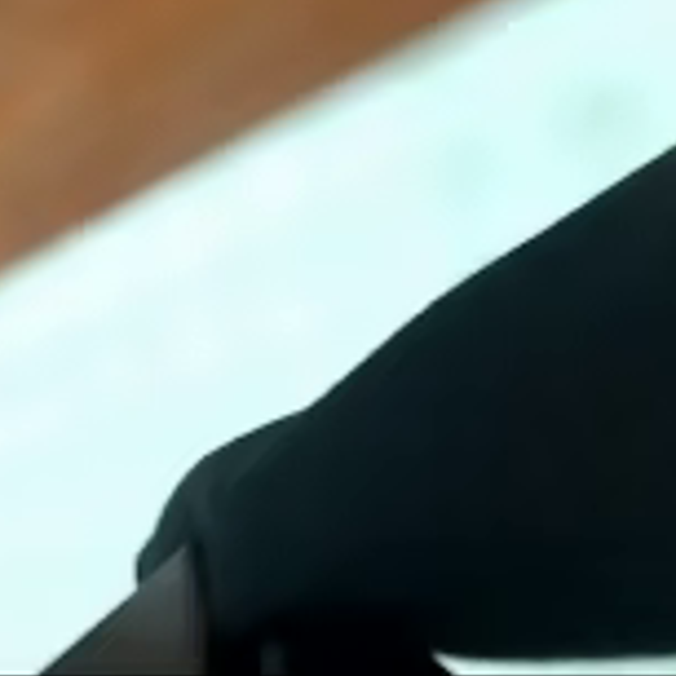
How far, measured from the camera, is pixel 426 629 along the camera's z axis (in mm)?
196

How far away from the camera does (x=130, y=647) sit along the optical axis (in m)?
0.134

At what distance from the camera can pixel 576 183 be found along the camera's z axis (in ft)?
1.704

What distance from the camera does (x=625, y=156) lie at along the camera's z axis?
0.507 meters
